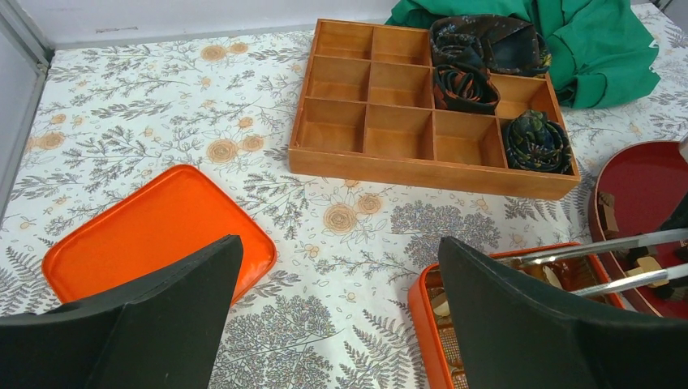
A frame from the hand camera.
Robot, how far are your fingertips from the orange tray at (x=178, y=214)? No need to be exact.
approx 13in
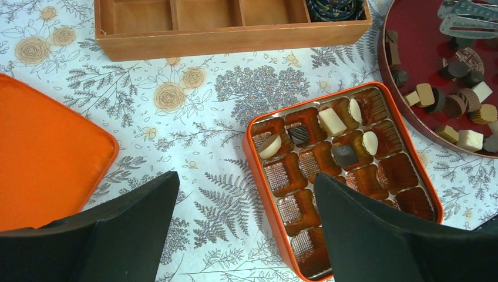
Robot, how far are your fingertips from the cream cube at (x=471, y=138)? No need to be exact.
approx 15in
